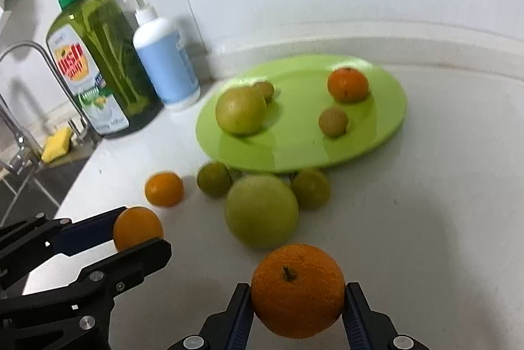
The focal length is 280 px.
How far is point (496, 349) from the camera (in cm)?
12.1
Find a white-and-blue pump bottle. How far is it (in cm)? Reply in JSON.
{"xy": [157, 39], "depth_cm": 25.1}
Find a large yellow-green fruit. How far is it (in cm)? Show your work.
Location: (262, 207)
Endpoints: (224, 212), (298, 212)
Apparent size = 298 - 224 = 74 px
Real size: about 4.7 cm
Depth = focal length * real size / apparent size = 280 * 4.7 / 74 = 17.8 cm
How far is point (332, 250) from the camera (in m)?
0.183
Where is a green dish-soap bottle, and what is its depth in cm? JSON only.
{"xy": [90, 39], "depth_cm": 21.0}
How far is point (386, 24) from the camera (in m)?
0.292
